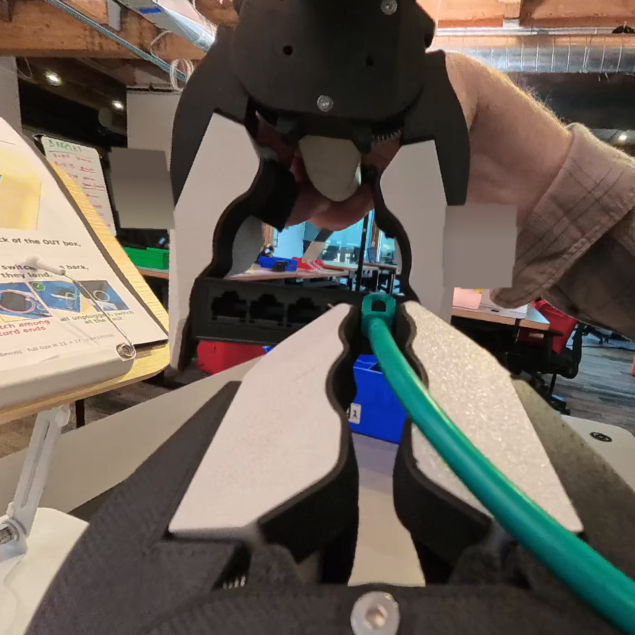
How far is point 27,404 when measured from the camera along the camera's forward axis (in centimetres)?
25.4

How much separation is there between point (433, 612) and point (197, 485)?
4.4cm

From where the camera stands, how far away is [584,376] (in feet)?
12.017

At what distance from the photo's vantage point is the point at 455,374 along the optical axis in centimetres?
9.0

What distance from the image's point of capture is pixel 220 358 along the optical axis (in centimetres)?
280.6

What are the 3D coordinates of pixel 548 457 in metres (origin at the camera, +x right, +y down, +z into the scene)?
(0.043, 0.027, 0.067)

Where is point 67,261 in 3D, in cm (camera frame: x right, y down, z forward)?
(-18.5, -3.9, 33.9)

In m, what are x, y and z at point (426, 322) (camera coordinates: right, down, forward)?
(0.032, 0.002, 0.111)

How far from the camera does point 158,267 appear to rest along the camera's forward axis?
8.517 feet

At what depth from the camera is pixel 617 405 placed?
114.53 inches

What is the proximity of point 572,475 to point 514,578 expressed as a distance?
0.071ft

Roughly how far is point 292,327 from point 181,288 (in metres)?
0.050

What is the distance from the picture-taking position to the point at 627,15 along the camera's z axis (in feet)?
10.425

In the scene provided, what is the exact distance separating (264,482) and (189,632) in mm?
25

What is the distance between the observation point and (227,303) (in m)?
0.157

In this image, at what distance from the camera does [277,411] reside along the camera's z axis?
8.6cm

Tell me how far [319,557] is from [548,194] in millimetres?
308
